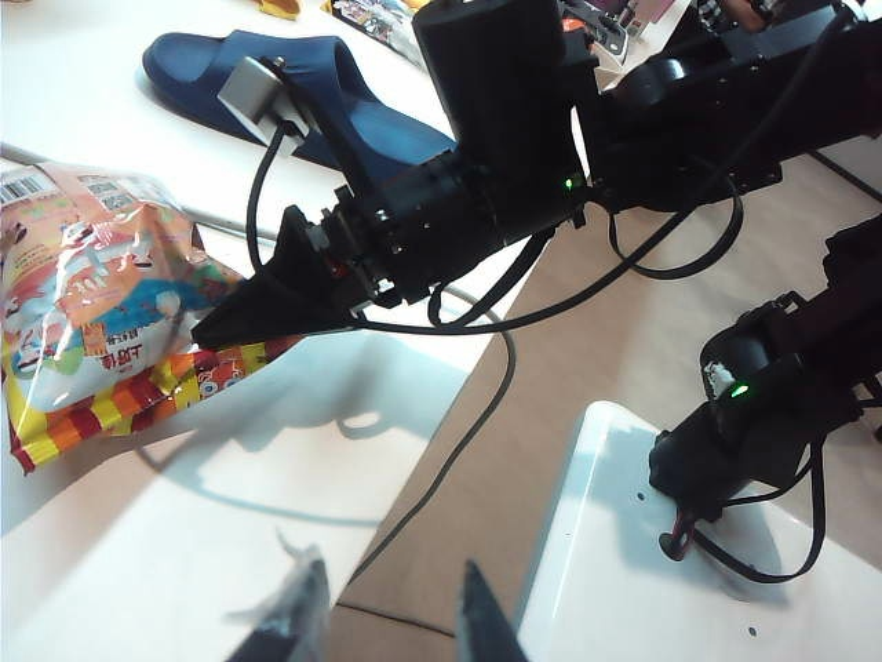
From the hand's current position, the bag at (109, 312) is to the left.
Counting only the direction the gripper points, the bag at (109, 312) is ahead of the jaw tips by 6.4 inches.
